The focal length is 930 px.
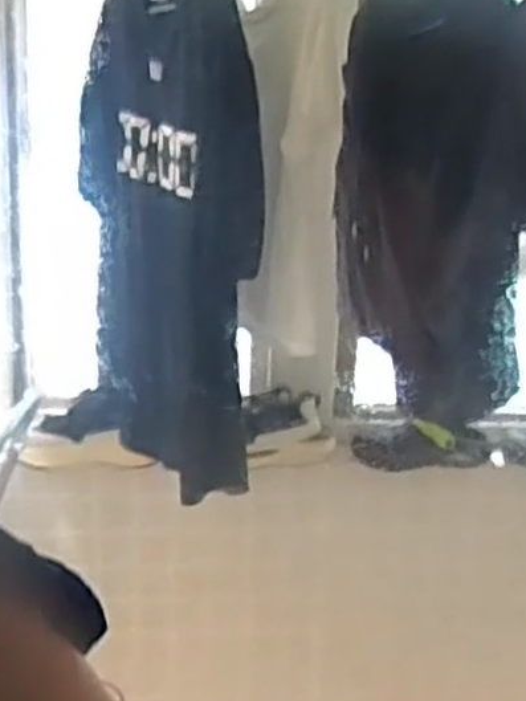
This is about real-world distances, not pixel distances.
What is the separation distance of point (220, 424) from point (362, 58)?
0.60 m

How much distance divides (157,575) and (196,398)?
0.76 m

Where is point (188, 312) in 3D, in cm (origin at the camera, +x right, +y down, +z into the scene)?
(-10.2, -5.3, 127.8)

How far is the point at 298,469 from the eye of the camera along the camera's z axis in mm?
1896

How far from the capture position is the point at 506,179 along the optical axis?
1.26 m

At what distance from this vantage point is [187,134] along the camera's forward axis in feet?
4.18

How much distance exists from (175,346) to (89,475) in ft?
2.02

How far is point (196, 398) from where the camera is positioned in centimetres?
131.6

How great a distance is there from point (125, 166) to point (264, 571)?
931 mm

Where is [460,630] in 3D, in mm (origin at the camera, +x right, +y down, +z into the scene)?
(428, 606, 1999)

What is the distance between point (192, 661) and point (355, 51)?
128.4 centimetres

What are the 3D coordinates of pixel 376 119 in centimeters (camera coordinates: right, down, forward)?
(17.2, -34.7, 138.7)

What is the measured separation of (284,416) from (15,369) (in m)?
0.54

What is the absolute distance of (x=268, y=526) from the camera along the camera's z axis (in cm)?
192.8

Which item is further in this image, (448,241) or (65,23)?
(65,23)

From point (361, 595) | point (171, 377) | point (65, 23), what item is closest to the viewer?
point (171, 377)

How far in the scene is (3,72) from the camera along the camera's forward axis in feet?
5.58

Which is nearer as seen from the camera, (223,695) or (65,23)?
(65,23)

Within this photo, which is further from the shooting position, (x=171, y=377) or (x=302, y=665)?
(x=302, y=665)

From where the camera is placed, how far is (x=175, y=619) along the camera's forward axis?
6.463ft

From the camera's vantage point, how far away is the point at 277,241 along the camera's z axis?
125.9cm

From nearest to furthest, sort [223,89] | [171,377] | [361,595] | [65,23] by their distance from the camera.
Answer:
[223,89] < [171,377] < [65,23] < [361,595]

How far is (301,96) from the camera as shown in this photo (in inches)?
45.81
